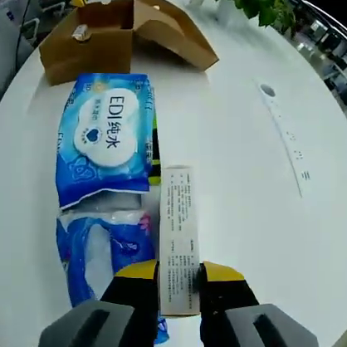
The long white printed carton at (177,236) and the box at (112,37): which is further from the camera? The box.
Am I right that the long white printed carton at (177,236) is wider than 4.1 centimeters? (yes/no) No.
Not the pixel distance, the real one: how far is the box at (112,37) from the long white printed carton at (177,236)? 27.1 centimeters.
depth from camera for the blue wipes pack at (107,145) 17.1 centimeters.
